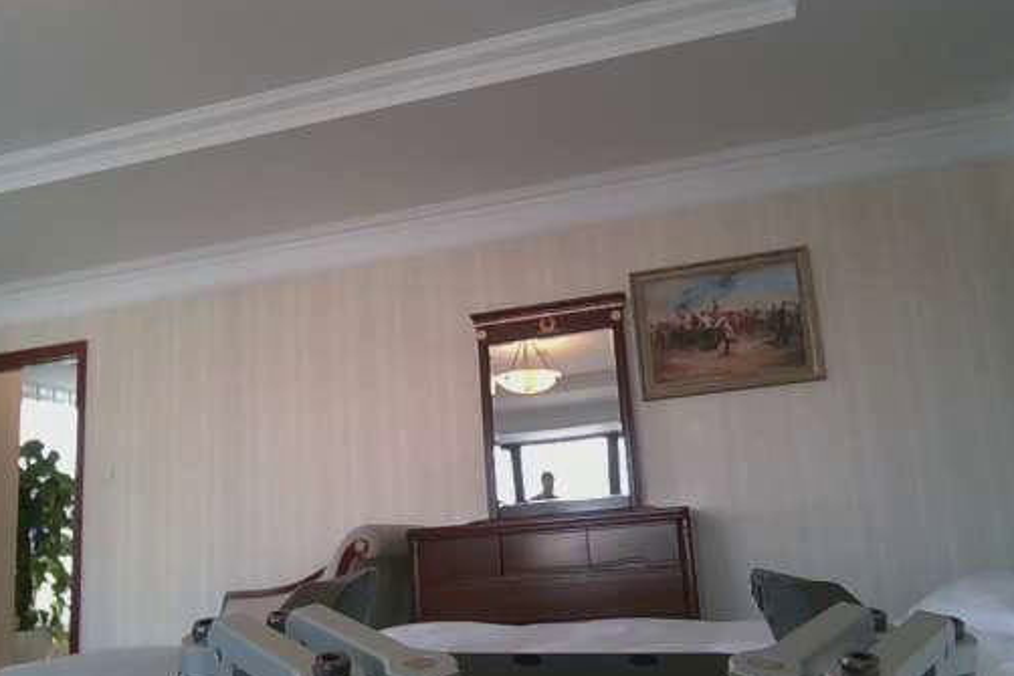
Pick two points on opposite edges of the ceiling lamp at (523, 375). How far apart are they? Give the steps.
True span ≈ 22.1 cm
Edge pixels: (509, 390), (544, 356)
Span in the image = √((544 − 509)² + (390 − 356)²) = 49 px
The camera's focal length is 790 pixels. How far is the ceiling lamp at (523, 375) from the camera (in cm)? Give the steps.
Depth = focal length × true span ÷ span in the image = 790 × 22.1 ÷ 49 = 356.3 cm
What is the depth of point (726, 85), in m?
3.008
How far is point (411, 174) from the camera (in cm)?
350.3
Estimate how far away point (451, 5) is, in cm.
261.2
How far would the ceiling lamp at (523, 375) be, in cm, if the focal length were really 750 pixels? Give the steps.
Depth = focal length × true span ÷ span in the image = 750 × 22.1 ÷ 49 = 338.3 cm
